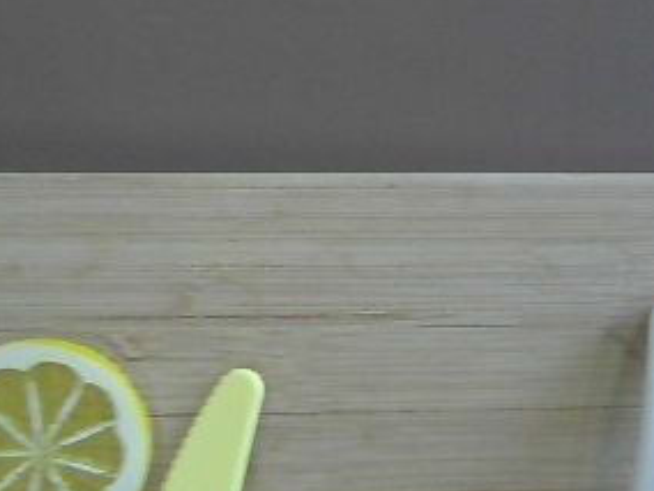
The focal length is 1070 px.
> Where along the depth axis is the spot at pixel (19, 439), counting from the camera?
27.9 cm
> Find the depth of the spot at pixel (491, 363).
28.4 cm
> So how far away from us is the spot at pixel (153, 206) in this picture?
28.6 cm
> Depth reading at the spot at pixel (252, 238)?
28.5 cm
